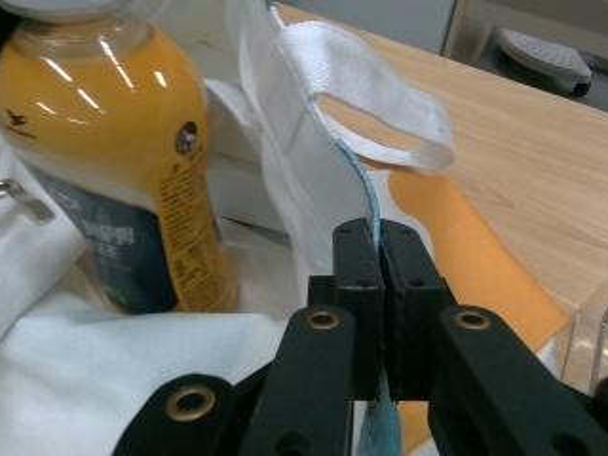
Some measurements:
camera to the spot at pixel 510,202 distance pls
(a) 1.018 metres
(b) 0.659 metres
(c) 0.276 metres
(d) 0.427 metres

c

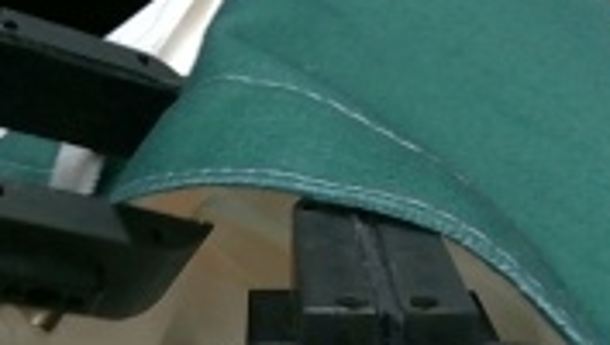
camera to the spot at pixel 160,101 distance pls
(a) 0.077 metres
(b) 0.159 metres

b

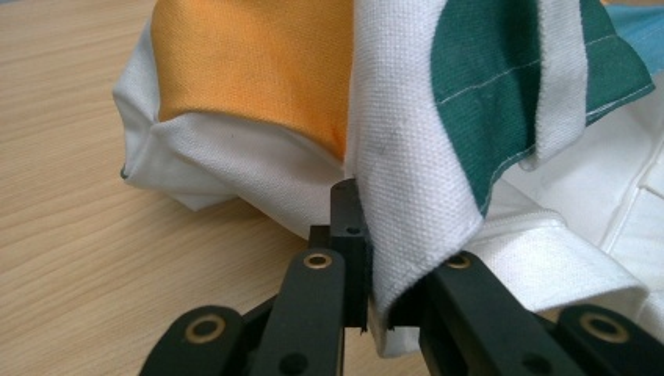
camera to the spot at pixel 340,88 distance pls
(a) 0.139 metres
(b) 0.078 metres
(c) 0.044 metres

a

